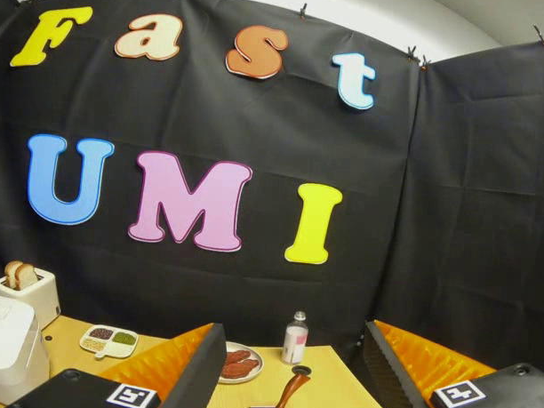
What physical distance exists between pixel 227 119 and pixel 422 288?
942 mm

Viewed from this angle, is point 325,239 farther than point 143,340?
Yes

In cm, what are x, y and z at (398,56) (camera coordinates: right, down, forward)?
(59.9, -81.6, 110.3)

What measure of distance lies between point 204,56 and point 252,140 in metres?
0.388

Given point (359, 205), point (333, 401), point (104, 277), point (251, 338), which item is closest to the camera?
point (333, 401)

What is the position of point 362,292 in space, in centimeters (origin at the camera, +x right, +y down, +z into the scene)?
(34.2, 39.2, 100.9)

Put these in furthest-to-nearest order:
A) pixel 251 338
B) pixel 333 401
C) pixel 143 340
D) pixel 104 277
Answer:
pixel 251 338 > pixel 104 277 > pixel 143 340 > pixel 333 401

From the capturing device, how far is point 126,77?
76.2 centimetres

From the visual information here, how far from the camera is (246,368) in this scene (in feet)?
2.069

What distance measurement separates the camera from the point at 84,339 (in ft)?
1.908

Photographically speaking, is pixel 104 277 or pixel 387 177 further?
pixel 387 177

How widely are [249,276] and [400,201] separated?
674 mm

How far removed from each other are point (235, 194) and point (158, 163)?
0.870ft

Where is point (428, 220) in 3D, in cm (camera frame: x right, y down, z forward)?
(57.5, 7.4, 93.9)

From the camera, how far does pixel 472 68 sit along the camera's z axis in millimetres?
850

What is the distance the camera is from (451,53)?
1277mm

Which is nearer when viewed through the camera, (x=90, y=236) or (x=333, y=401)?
(x=333, y=401)

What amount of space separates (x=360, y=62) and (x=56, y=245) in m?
1.411

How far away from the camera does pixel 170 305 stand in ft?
2.750

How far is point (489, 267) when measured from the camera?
66.8cm

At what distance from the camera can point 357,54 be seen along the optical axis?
1029 millimetres

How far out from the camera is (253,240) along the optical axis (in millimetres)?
904

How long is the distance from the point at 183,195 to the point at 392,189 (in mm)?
775
